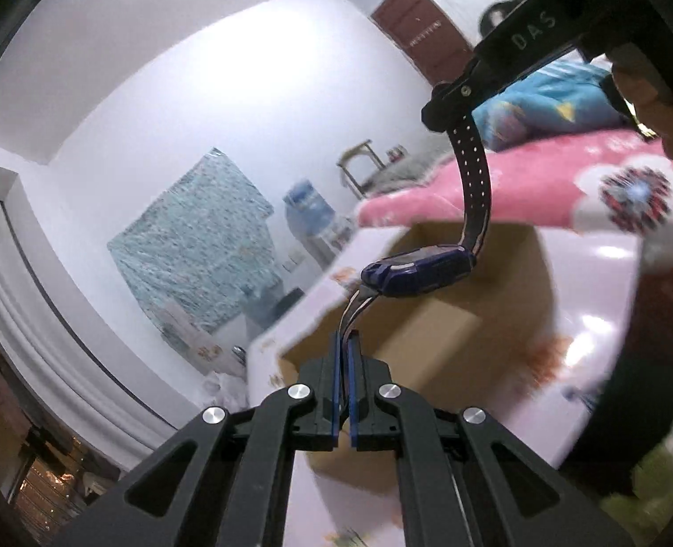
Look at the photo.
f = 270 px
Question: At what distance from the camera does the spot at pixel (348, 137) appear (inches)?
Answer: About 88.7 in.

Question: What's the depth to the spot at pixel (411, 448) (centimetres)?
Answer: About 5.5 cm.

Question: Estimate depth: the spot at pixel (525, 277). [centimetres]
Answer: About 22.0 cm.

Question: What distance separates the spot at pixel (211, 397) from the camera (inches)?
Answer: About 60.4 in.

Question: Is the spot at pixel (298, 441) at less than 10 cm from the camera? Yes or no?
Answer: Yes.

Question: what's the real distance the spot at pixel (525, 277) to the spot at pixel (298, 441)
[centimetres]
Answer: About 25.2 cm.

